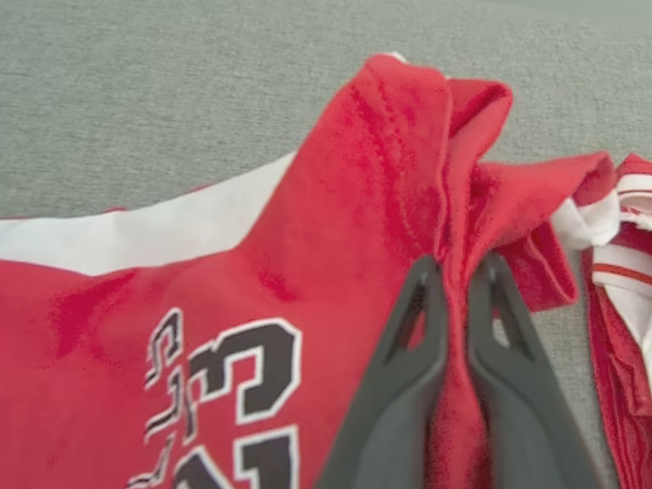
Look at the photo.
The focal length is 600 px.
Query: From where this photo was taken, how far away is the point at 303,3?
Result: 32.3cm.
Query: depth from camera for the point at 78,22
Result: 29.8cm.
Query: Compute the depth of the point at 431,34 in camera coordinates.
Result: 31.4cm.
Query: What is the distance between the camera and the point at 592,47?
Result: 32.9cm.
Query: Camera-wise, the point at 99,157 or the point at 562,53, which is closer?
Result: The point at 99,157.
